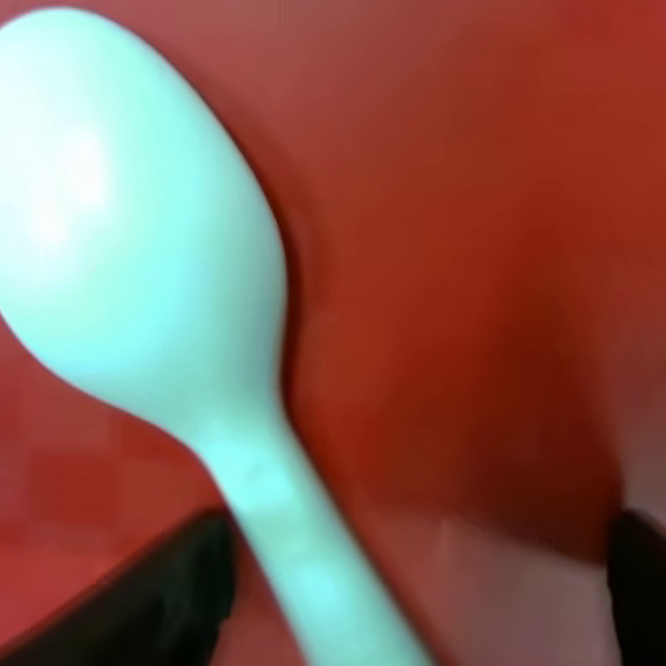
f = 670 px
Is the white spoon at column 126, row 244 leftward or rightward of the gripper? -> Left
